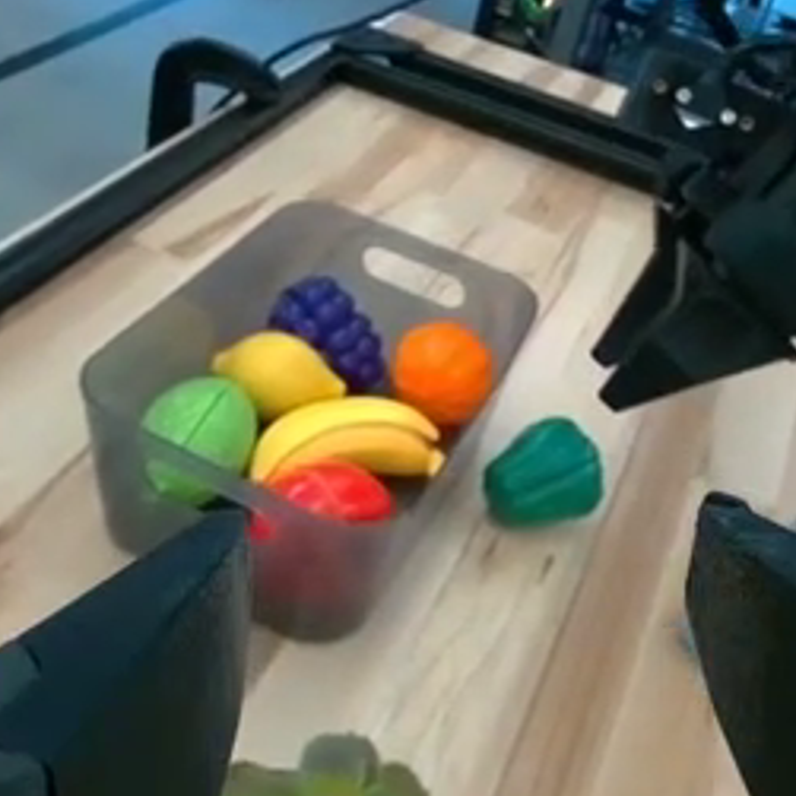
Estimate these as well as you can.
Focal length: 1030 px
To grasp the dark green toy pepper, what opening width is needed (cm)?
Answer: About 5.3 cm.
